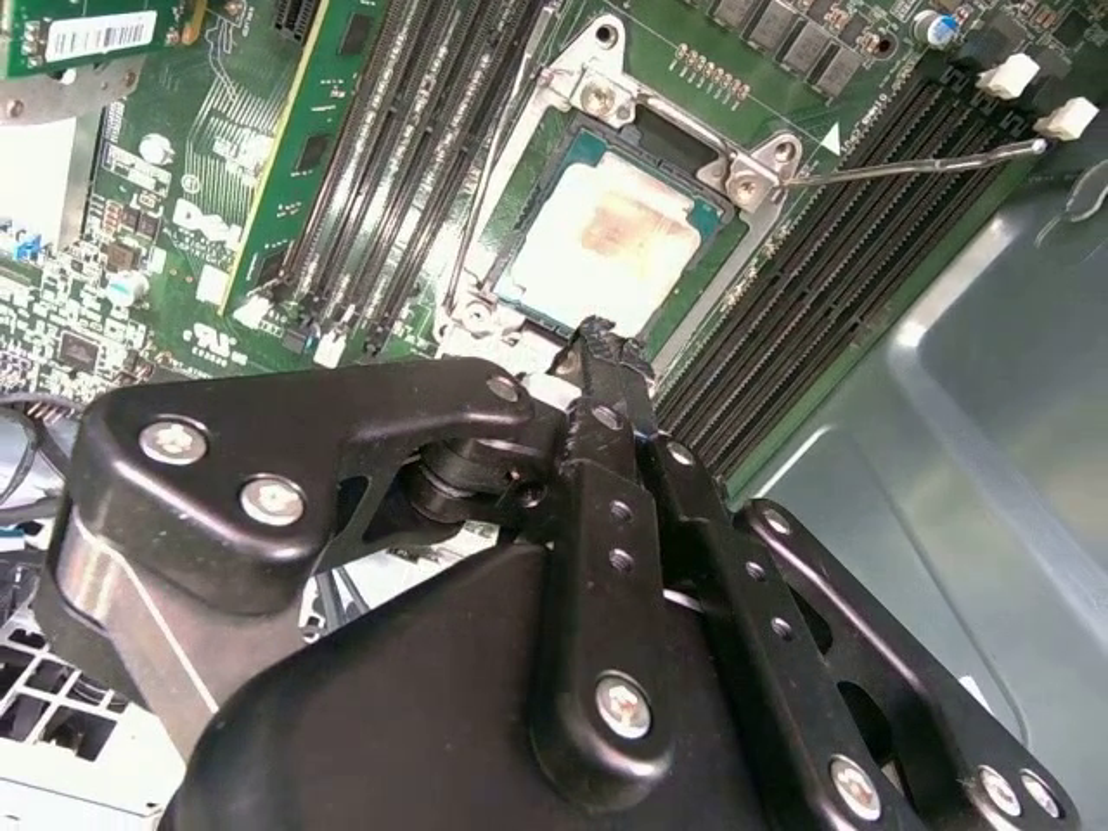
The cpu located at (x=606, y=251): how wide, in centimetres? 4.4 cm
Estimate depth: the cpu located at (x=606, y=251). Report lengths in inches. 7.5 in
